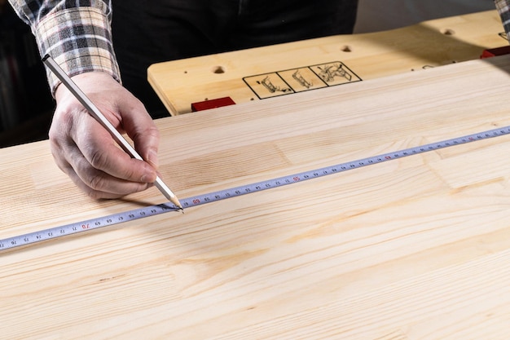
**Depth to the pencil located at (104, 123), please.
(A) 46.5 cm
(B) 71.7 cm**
B

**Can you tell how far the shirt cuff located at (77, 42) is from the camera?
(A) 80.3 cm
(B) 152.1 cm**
A

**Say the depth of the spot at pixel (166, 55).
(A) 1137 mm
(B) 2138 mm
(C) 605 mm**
A

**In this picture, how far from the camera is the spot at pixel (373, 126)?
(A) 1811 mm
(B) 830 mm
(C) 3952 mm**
B

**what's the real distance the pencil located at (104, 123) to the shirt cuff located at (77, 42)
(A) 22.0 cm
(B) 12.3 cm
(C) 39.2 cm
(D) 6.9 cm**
B

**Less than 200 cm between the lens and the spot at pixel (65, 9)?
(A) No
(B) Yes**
B

